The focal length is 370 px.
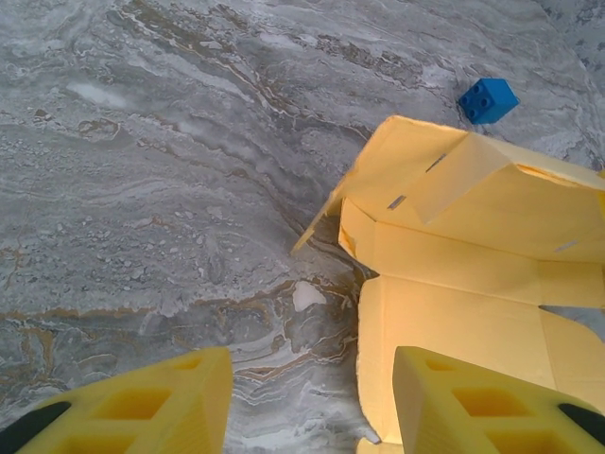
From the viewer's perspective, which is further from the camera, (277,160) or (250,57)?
(250,57)

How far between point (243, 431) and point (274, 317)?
0.060m

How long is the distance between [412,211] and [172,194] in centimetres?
15.4

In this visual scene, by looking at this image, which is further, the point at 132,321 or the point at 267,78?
the point at 267,78

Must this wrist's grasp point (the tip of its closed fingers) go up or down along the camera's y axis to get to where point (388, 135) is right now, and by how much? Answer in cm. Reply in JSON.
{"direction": "up", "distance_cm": 7.9}

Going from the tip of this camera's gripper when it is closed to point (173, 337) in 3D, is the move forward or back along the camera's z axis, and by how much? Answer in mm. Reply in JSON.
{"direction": "forward", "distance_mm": 97}

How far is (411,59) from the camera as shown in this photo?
0.383 m

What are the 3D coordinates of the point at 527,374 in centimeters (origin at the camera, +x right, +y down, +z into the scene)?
(15.6, 10.4, 26.0)

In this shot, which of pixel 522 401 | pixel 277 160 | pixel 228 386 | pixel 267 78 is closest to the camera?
pixel 522 401

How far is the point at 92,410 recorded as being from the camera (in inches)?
2.41

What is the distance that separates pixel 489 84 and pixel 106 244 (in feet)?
1.179

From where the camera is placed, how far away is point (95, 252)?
192 mm

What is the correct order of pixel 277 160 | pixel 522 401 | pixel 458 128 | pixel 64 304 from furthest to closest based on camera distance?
pixel 458 128
pixel 277 160
pixel 64 304
pixel 522 401

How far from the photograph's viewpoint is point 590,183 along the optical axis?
6.79 inches

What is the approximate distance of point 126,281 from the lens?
0.629ft

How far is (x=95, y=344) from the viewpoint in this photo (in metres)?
0.175

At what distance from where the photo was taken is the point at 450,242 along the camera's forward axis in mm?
279

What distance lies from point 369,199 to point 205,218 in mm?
102

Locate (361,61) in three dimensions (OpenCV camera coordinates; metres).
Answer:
(0.051, -0.156, 0.348)

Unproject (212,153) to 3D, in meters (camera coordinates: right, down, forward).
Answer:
(-0.062, -0.049, 0.244)

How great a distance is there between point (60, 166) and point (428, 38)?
39.1cm

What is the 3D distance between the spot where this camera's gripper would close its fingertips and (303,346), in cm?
12.6

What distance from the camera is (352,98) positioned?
1.053ft

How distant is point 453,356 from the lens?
0.807 feet

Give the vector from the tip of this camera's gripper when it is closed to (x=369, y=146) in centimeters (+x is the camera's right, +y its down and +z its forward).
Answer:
(2.9, -7.5, 9.0)

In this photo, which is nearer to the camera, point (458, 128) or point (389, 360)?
point (389, 360)

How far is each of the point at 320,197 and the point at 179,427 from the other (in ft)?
0.699
